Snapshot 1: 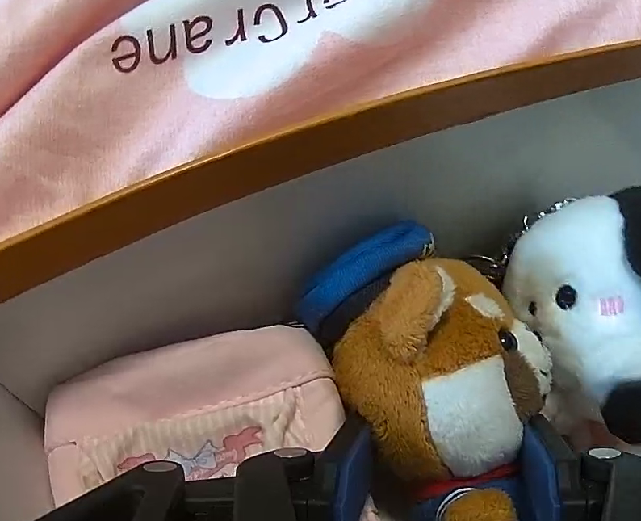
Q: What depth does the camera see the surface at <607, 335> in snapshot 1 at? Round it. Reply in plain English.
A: Somewhere near 15 cm.
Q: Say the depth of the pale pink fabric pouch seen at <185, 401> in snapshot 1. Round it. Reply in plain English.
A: Maybe 15 cm.
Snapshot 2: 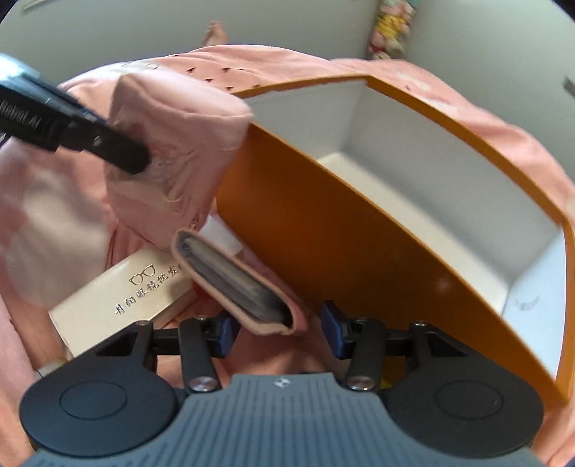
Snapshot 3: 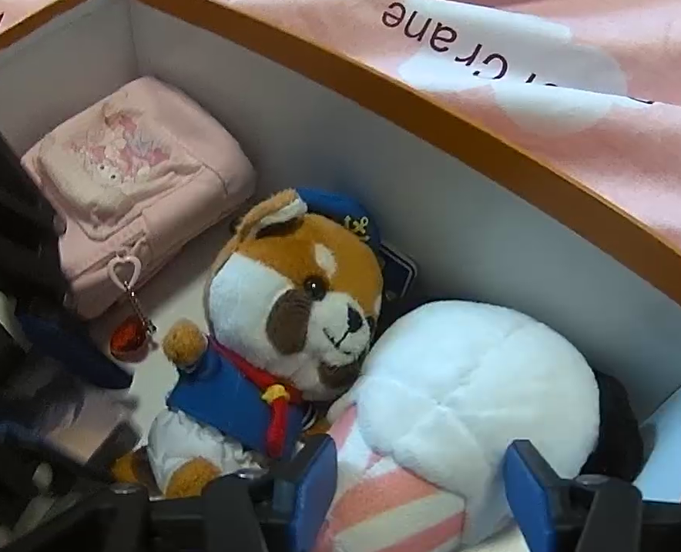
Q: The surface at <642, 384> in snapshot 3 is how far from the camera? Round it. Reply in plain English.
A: The camera is 18 cm from the surface at <642, 384> in snapshot 3.
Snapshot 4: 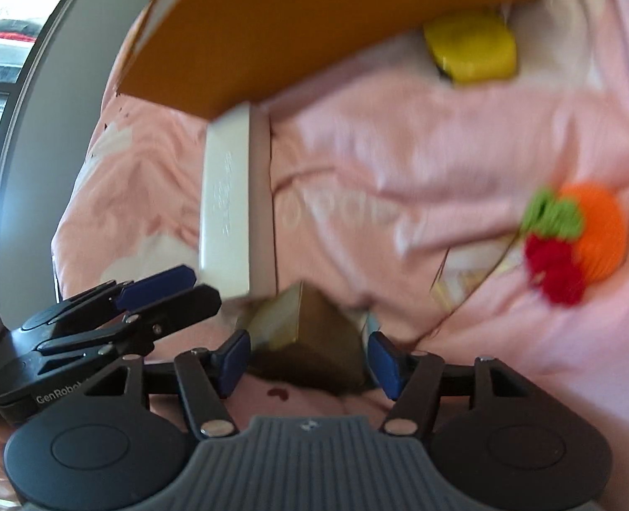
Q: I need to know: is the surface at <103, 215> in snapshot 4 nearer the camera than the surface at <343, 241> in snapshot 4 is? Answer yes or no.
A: No
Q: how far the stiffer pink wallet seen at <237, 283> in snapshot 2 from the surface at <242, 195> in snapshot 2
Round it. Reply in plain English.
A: Close to 10 cm.
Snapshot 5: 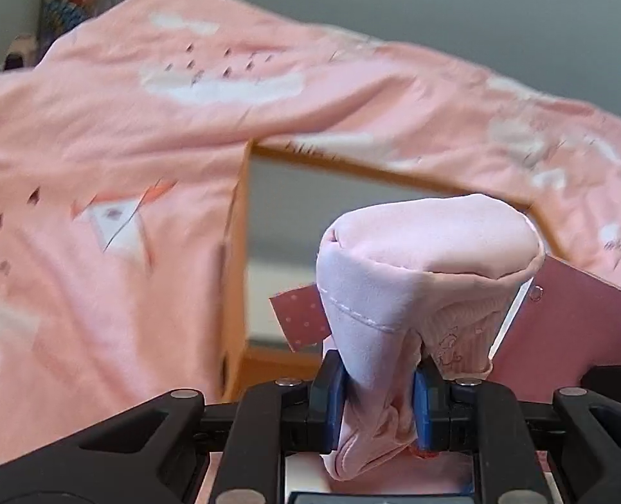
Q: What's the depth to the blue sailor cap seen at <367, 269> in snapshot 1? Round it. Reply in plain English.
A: Roughly 16 cm.
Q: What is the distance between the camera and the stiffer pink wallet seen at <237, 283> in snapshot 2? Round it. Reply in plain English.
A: It's 12 cm away.
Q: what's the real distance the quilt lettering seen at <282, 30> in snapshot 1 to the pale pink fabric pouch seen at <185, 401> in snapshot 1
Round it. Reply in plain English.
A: Estimated: 19 cm.
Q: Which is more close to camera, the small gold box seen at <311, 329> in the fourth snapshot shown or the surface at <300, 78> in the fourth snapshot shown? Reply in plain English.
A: It looks like the small gold box seen at <311, 329> in the fourth snapshot shown is nearer.
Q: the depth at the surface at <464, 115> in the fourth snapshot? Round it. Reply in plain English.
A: Around 14 cm.
